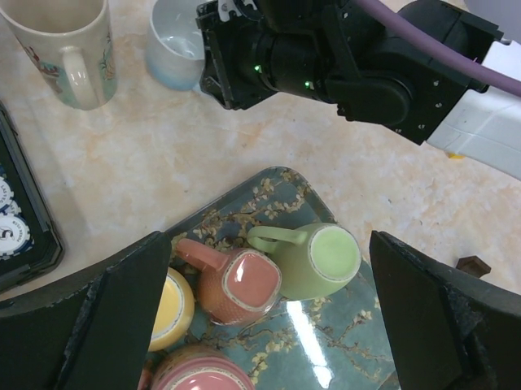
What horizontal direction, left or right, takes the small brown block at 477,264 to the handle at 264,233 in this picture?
left
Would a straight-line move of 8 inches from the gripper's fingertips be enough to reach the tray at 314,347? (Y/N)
N
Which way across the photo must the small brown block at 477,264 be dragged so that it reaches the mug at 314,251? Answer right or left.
left
